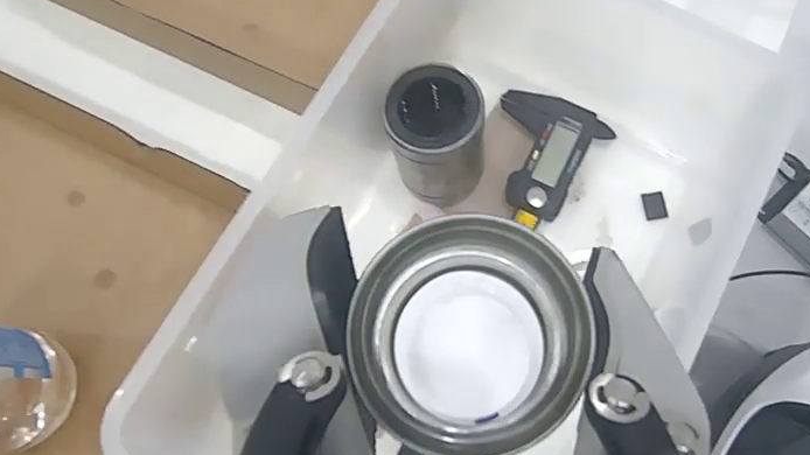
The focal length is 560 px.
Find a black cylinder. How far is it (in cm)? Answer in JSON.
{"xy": [434, 106], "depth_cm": 28.6}
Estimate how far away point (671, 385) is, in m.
0.101
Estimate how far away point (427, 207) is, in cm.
33.7
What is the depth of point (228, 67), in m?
0.318
